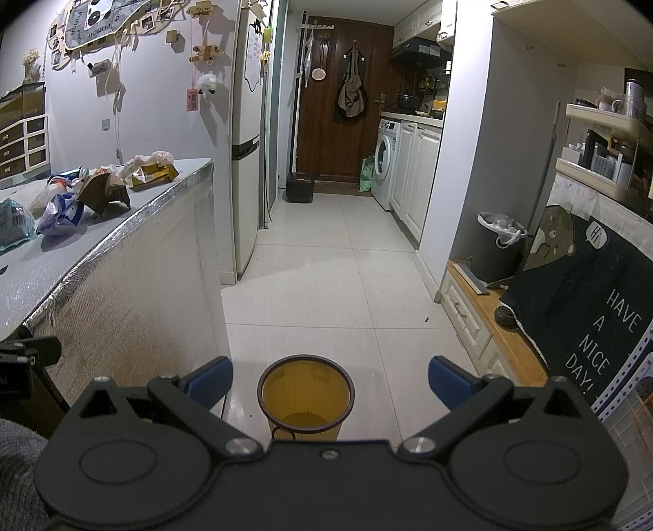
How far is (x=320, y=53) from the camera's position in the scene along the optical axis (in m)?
2.508

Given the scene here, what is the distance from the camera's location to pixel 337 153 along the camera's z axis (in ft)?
10.242

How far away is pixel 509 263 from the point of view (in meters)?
1.205

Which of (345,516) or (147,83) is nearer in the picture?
(345,516)

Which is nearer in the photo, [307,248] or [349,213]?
[307,248]

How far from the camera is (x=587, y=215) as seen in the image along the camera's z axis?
0.663 metres

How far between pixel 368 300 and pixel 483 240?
25.07 inches

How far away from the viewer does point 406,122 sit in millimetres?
2075

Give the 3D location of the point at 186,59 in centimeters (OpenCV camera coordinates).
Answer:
(-62.0, -94.1, 91.0)

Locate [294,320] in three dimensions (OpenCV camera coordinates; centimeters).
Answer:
(-17.7, 16.2, 135.0)

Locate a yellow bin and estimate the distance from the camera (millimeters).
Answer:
(305, 398), 904 millimeters

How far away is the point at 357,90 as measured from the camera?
108.12 inches

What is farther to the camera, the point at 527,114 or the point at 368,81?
the point at 368,81

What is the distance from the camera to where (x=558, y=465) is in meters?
0.040

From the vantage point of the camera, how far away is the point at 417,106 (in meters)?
2.572

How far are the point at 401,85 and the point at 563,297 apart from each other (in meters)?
2.957

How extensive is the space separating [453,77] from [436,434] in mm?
1767

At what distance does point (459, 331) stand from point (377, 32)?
309.4cm
